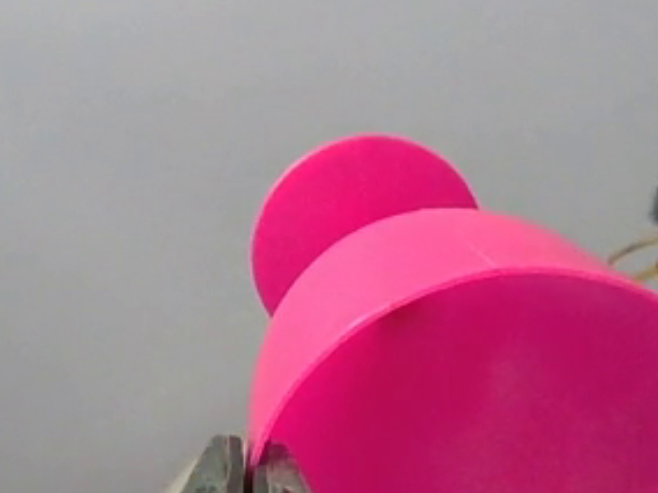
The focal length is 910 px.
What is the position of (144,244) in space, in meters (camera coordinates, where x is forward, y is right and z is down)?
(0.820, -0.167, -0.002)

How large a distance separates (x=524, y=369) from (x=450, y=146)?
67.0 centimetres

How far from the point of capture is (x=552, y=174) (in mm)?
867

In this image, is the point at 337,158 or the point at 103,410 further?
the point at 103,410

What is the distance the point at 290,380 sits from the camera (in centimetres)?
12.9

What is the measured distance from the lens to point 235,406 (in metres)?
0.86

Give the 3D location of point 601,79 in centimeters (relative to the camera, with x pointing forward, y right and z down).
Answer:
(85.4, 24.3, -14.7)

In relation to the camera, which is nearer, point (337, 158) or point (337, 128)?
point (337, 158)

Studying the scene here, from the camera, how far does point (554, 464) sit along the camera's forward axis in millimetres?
182

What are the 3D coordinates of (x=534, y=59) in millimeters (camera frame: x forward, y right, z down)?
(841, 180, -164)

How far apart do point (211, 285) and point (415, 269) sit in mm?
711

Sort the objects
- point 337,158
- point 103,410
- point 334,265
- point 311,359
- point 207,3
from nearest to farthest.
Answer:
point 311,359 → point 334,265 → point 337,158 → point 207,3 → point 103,410

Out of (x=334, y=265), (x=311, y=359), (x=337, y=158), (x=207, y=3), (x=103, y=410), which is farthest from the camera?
(x=103, y=410)

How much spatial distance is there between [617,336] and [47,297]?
2.352 ft

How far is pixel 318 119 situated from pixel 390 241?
67.2 centimetres

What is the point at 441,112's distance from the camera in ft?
2.75

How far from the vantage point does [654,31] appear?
853mm

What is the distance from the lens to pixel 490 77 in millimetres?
838

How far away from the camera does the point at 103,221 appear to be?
809mm

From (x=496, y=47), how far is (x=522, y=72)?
0.109 feet

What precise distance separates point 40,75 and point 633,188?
1.798 ft

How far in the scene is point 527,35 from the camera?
83.6 centimetres

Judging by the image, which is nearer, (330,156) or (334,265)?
(334,265)
